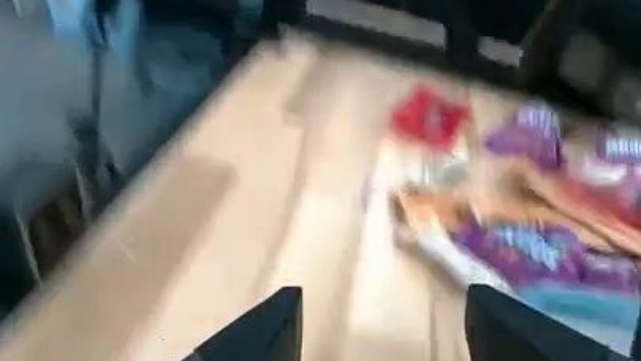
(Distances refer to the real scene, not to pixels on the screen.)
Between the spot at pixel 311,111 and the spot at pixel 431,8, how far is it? I'd say 0.228 m.
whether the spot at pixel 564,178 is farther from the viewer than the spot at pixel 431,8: No.
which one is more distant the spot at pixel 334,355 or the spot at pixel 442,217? The spot at pixel 442,217 is deeper.
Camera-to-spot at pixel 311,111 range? 0.450 m from the camera.
